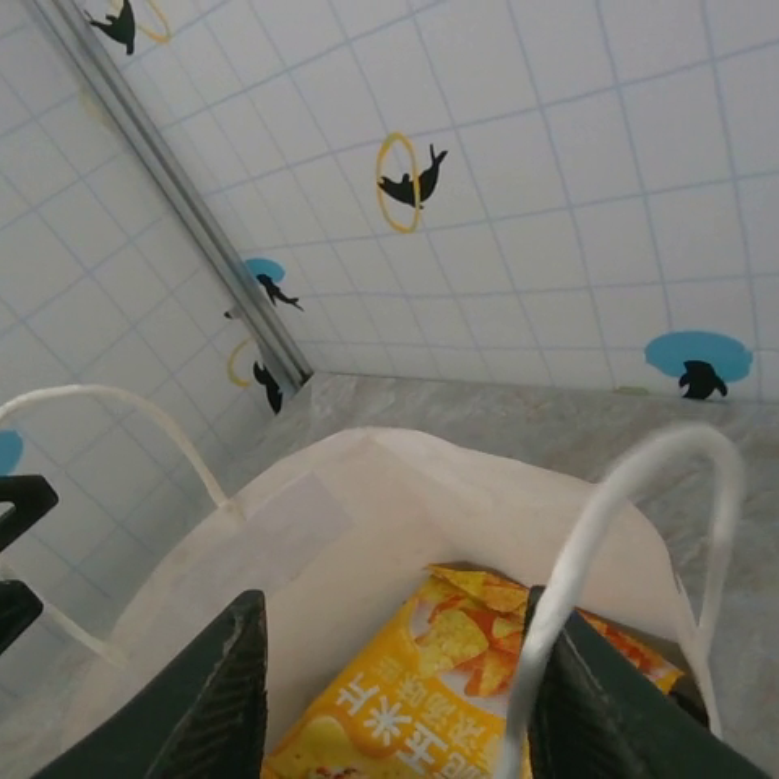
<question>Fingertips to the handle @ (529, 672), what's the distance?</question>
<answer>0.020 metres</answer>
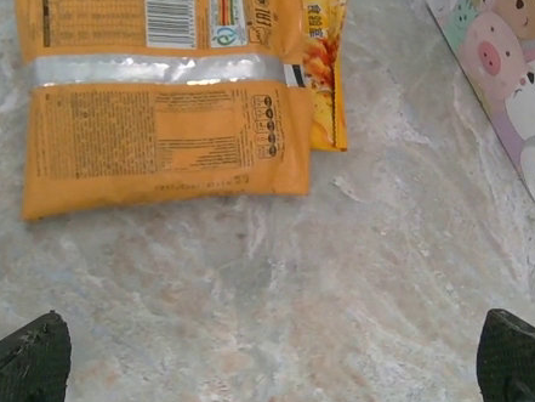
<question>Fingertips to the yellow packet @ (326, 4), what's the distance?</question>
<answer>0.306 metres</answer>
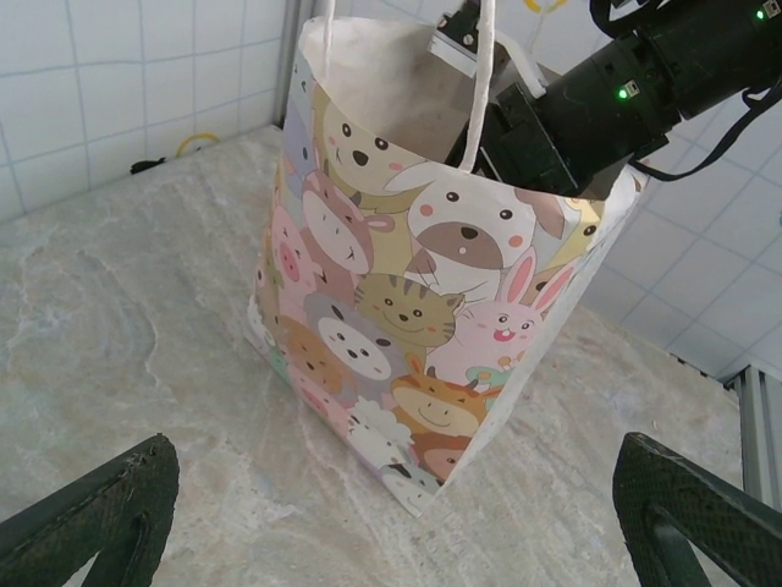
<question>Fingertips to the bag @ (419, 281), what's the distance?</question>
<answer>0.129 metres</answer>
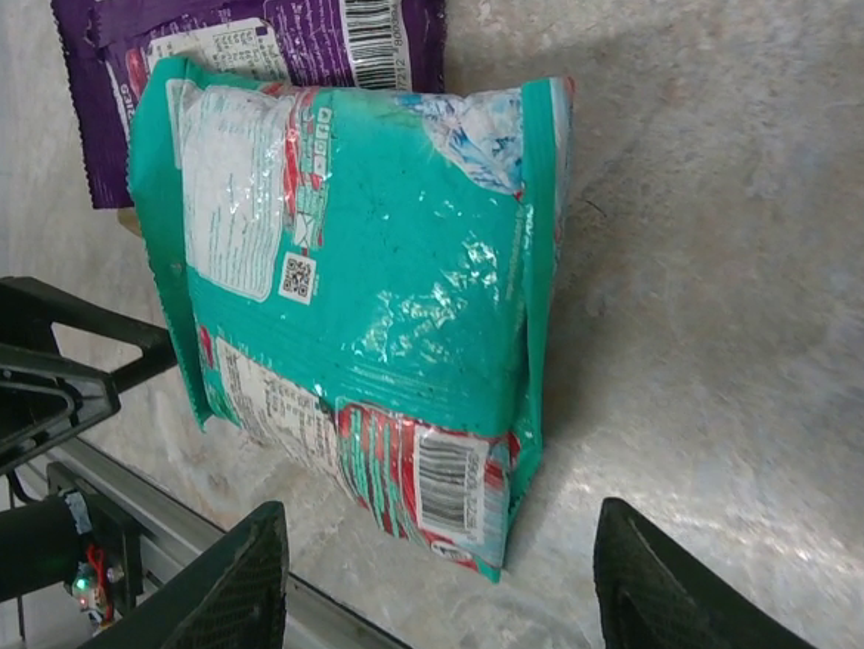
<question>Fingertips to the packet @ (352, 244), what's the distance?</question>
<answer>0.073 metres</answer>
